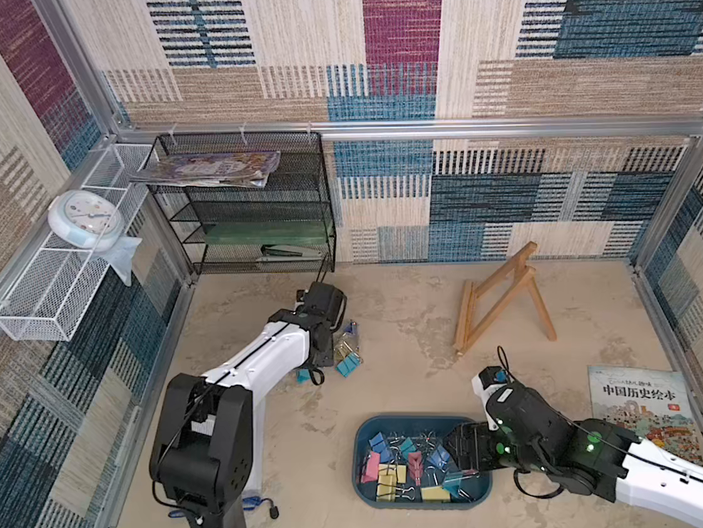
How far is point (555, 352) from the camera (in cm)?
106.1
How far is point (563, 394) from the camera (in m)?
1.000
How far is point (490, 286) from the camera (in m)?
1.072
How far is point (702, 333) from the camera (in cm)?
103.7
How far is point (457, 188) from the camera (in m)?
1.099
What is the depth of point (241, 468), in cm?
52.3
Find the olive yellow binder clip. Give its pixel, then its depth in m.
(431, 494), 0.849 m
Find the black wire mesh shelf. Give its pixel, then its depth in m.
(236, 205), 1.123 m
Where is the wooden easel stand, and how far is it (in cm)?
(478, 307), 109.4 cm
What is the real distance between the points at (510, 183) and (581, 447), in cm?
70.2
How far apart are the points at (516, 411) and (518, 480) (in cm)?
15.3
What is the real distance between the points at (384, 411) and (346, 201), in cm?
49.6
